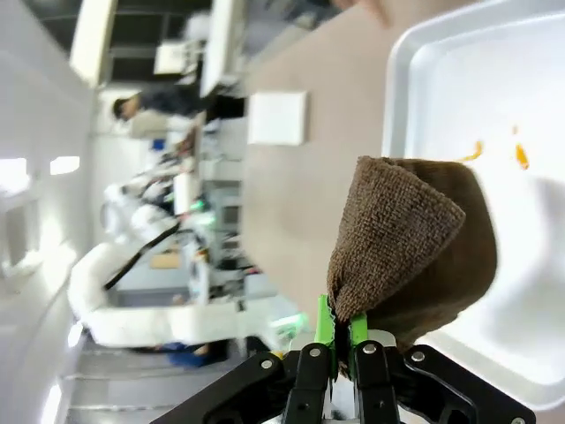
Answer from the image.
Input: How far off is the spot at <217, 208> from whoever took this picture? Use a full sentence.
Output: The distance between the lens and the spot at <217, 208> is 2.336 metres.
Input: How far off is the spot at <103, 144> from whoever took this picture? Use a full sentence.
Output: The distance between the lens and the spot at <103, 144> is 5.018 metres.
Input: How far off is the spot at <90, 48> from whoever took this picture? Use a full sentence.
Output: The distance between the lens and the spot at <90, 48> is 4.325 metres.
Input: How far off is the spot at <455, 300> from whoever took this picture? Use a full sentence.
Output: The distance between the lens and the spot at <455, 300> is 0.127 metres.
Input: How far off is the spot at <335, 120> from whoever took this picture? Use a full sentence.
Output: The distance between the lens and the spot at <335, 120> is 0.531 metres.
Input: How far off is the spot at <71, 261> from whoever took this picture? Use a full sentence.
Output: The distance between the lens and the spot at <71, 261> is 4.094 metres.
